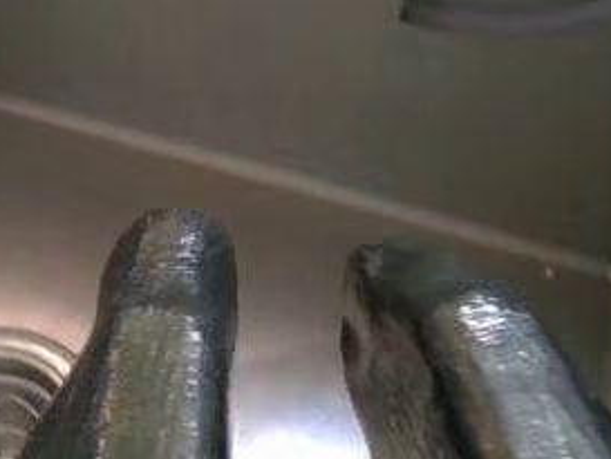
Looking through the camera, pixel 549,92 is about 43.7 cm away.
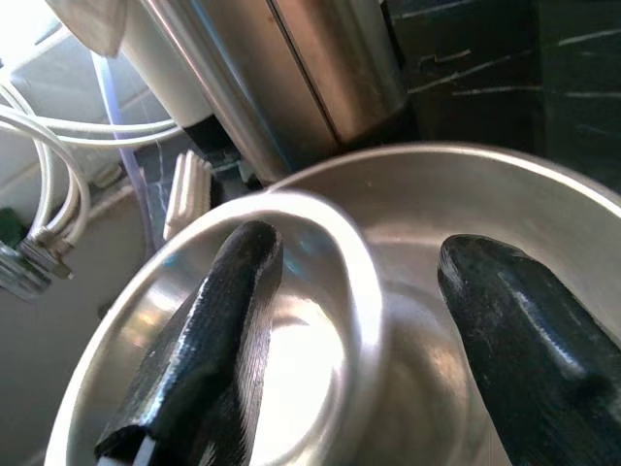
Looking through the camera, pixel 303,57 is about 19.9 cm away.
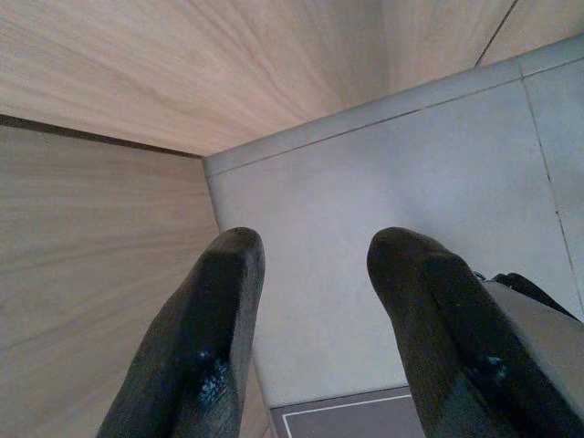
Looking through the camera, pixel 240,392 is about 6.8 cm away.
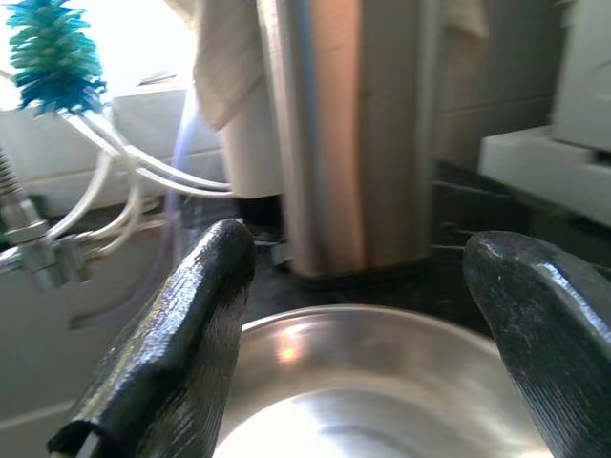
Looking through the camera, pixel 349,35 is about 21.6 cm away.
